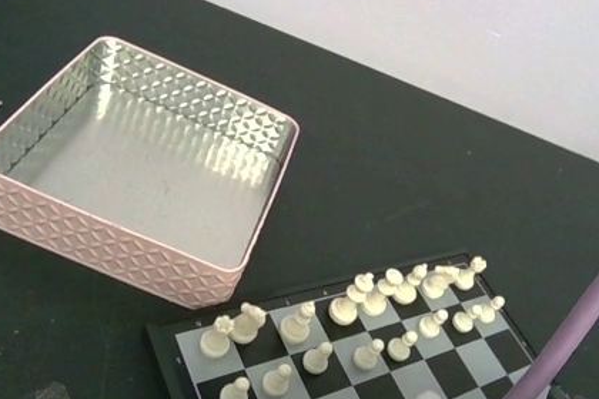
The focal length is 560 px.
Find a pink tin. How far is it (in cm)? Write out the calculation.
Pixel: (134, 171)
Endpoints: (13, 114), (264, 221)
Span in pixels = √((264 − 13)² + (221 − 114)²) = 273 px
Actual span ≈ 18.4 cm
Depth = focal length × actual span ÷ span in pixels = 560 × 18.4 ÷ 273 = 37.7 cm
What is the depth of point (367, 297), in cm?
39.4
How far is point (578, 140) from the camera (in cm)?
73.4
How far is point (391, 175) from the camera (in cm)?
53.5
